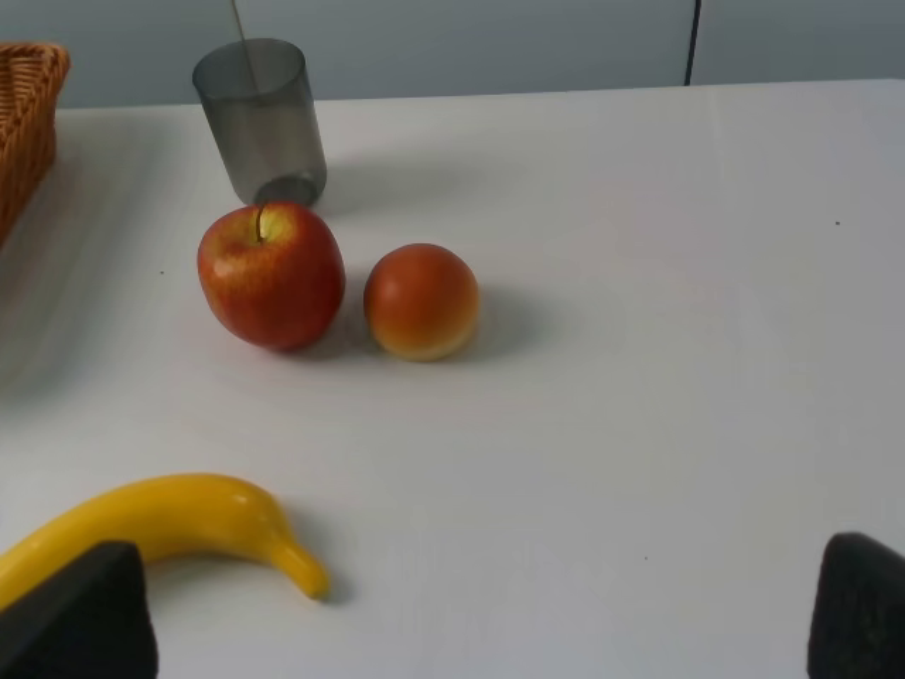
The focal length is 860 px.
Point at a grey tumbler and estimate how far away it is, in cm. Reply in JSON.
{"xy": [262, 119], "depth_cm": 52.2}
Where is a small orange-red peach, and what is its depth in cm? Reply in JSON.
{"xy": [422, 300], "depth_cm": 45.5}
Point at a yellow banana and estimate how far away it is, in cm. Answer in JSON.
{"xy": [171, 525], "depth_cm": 39.1}
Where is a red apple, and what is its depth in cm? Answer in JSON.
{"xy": [272, 276], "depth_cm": 45.2}
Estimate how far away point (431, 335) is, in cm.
46.3
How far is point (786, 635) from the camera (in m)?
0.373
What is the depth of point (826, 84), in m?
0.631
